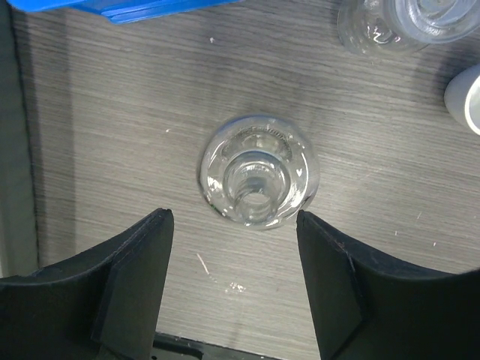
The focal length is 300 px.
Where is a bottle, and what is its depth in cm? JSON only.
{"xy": [259, 172], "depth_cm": 16.2}
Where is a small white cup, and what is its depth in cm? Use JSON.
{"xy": [462, 93], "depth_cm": 17.2}
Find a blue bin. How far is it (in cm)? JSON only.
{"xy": [121, 11], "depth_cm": 17.7}
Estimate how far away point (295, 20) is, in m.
0.19
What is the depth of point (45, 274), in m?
0.07
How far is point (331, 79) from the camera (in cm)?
20.4
